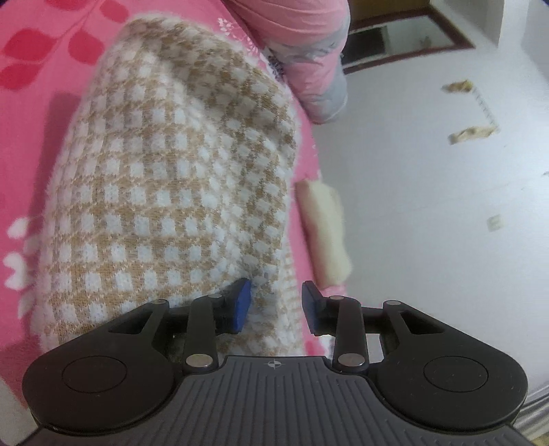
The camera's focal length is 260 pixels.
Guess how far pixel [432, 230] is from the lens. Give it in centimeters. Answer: Around 127.0 centimeters
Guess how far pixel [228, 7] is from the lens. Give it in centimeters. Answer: Around 42.3 centimeters
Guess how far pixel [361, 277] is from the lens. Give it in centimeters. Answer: Around 139.8 centimeters
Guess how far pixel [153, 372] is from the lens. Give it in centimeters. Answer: Around 5.4 centimeters
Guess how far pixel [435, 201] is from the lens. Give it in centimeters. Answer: Around 128.5 centimeters
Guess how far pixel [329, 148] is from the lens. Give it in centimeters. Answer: Around 165.5 centimeters
